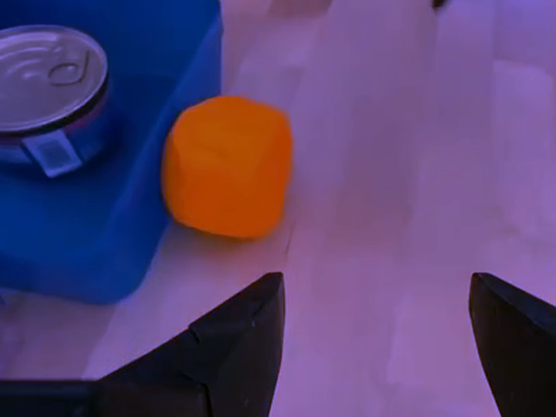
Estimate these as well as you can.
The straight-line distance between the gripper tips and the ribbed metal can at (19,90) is 238 millimetres.
